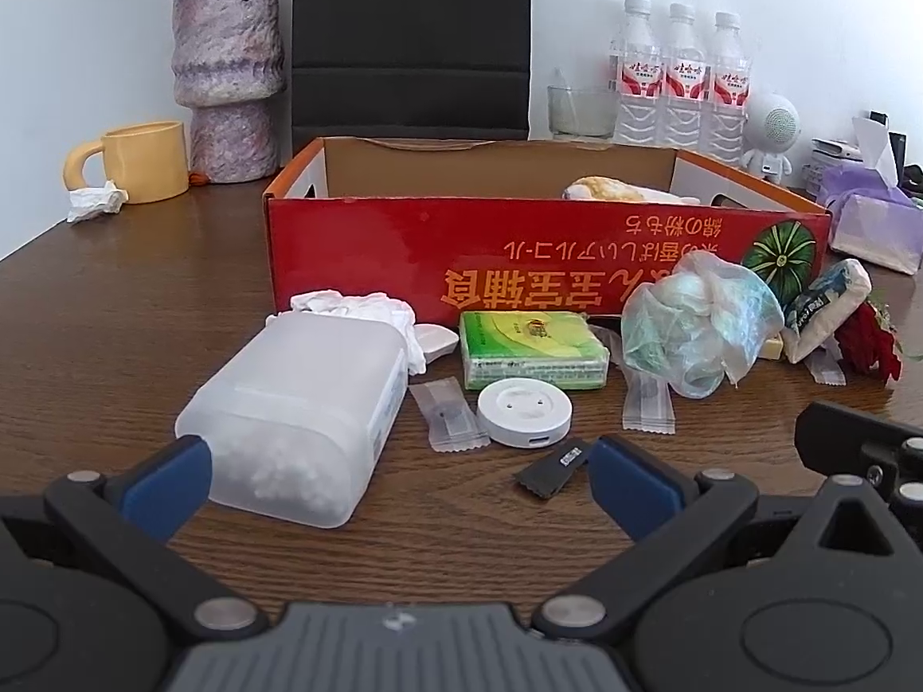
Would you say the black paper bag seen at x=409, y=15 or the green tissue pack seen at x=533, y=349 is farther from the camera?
The black paper bag is more distant.
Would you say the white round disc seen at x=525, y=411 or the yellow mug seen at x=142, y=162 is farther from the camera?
The yellow mug is more distant.
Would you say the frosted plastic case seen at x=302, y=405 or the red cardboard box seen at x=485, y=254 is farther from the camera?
The red cardboard box is more distant.
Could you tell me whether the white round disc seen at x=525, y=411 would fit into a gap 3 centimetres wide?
No.
